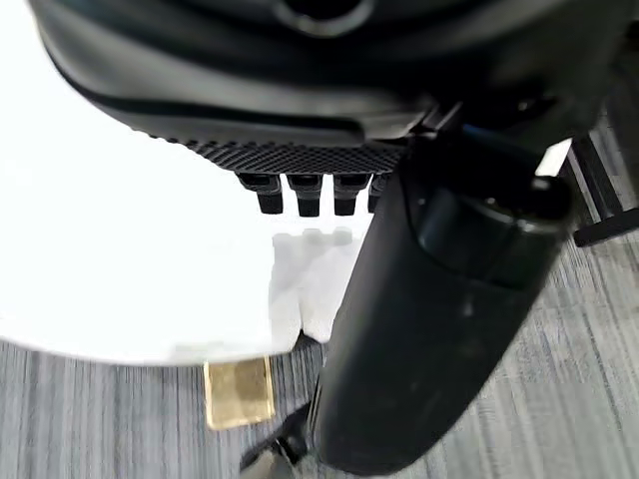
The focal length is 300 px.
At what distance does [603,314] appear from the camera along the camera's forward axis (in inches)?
28.99

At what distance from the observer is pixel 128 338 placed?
0.223m

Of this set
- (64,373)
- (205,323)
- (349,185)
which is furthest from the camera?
(64,373)

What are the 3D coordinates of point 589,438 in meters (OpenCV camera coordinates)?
(0.546, 0.404, 0.647)

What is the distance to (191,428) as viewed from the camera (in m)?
0.592

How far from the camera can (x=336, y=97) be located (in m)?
0.055

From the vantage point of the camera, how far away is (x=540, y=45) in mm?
45

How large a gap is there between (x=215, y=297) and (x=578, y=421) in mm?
819

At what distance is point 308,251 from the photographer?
25.6cm

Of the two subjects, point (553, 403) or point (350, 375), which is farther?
point (553, 403)

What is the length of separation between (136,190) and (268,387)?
50.3 cm

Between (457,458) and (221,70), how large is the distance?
2.509 feet

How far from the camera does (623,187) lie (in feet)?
2.730

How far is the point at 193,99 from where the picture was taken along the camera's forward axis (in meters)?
0.057

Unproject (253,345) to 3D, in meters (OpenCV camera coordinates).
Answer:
(-0.063, 0.073, 0.232)

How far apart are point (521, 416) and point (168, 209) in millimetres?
769

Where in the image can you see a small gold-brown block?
[238,392]

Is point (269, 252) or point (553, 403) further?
point (553, 403)
